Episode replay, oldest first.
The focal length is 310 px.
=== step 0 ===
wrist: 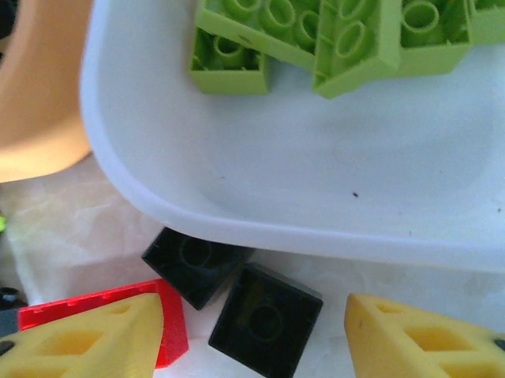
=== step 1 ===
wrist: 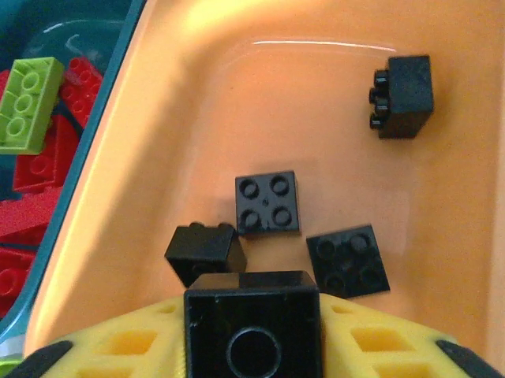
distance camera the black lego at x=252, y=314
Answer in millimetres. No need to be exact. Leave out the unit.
74

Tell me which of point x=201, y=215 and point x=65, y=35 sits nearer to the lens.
point x=201, y=215

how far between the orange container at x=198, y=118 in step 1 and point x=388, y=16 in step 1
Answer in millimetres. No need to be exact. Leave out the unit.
123

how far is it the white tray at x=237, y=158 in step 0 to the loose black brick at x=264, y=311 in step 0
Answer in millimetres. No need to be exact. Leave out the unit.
68

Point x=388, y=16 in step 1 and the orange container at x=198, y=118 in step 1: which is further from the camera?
orange container at x=198, y=118 in step 1

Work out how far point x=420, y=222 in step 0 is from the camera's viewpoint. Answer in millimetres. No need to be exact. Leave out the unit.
123

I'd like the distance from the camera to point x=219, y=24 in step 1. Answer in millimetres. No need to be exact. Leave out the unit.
187

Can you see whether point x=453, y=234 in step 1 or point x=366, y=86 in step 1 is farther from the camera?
point x=366, y=86 in step 1

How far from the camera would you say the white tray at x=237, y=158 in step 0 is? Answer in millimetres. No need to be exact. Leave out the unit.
143

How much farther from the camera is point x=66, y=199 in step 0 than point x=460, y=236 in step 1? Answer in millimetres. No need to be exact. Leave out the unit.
42

